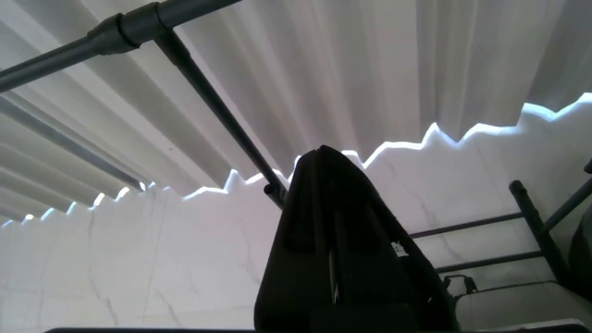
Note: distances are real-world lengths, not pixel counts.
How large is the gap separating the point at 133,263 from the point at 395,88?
1.451m

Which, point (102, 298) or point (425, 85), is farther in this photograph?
point (102, 298)

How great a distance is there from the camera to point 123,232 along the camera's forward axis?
1591 millimetres

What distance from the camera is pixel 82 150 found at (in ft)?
4.345

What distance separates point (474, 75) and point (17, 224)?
8.459 ft

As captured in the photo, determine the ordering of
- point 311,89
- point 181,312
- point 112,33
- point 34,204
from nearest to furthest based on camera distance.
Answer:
1. point 112,33
2. point 311,89
3. point 181,312
4. point 34,204

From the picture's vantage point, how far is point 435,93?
114.0 cm

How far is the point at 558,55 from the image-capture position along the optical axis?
1010 millimetres

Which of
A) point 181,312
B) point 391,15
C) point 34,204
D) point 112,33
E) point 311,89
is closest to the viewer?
point 112,33

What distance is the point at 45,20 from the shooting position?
2.410ft

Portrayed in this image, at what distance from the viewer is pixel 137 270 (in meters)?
1.466

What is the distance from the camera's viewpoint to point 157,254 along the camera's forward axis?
4.830ft

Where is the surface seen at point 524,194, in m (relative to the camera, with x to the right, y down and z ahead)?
(0.854, 0.100, 1.115)

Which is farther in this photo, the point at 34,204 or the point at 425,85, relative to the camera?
the point at 34,204

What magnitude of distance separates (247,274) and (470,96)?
1.137 meters

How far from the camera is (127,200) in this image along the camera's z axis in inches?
66.04

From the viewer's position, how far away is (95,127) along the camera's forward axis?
112.1 centimetres

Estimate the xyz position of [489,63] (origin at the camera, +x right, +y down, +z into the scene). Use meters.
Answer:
(0.654, -0.352, 1.004)

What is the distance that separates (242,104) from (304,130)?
29.7 cm

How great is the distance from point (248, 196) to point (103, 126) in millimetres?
675

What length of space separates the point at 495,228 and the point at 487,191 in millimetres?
152

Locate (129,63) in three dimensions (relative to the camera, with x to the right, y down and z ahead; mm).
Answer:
(-510, -323, 921)
